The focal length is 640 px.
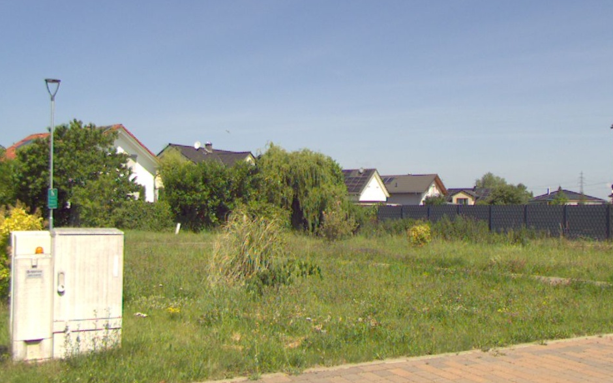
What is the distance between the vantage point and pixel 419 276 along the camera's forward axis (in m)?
12.2

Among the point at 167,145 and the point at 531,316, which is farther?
the point at 167,145

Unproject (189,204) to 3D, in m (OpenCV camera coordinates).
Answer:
(-7.51, 0.83, 40.88)

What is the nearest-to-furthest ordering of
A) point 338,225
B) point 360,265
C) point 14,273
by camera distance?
point 14,273
point 360,265
point 338,225

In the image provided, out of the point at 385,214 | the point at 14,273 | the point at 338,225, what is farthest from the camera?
the point at 385,214

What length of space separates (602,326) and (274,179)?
36890 millimetres

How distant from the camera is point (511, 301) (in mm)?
9233

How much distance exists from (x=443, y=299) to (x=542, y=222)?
31366mm

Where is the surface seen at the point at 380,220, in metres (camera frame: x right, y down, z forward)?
(5.27, 2.01, 46.33)

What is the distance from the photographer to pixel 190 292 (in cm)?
882

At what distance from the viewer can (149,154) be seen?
57.1 m

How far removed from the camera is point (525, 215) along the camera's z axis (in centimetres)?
3980

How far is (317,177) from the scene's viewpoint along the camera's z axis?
47.4 m

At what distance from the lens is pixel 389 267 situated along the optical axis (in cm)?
1413

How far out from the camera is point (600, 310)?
8388 millimetres

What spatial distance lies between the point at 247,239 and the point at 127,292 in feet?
9.18

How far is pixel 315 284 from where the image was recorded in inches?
382

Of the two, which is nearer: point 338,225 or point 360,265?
point 360,265

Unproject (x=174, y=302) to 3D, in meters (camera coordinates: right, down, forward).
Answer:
(-1.75, 1.41, 8.45)

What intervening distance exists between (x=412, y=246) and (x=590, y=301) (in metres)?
10.7

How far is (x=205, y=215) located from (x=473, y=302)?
35589 millimetres

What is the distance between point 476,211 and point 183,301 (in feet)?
120

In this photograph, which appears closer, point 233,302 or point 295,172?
point 233,302
